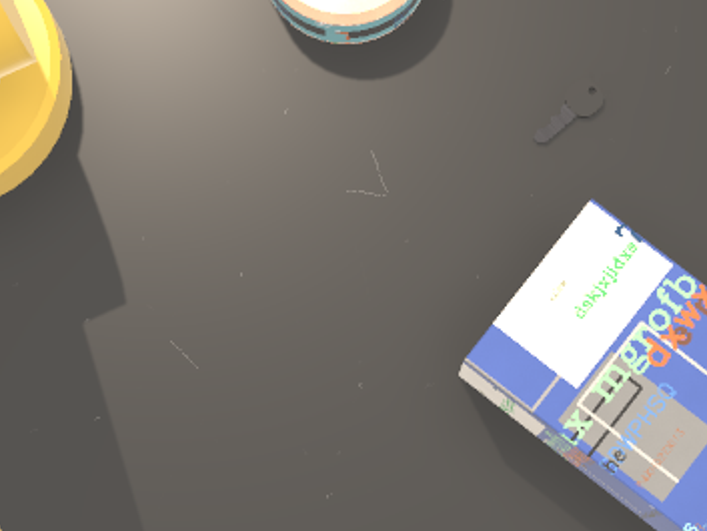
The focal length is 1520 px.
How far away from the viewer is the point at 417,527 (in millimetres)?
727

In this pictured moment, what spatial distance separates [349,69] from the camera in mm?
774

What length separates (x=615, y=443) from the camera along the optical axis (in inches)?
26.65

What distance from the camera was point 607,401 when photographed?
2.234ft

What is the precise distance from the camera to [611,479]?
68.7cm

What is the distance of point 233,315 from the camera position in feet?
2.461
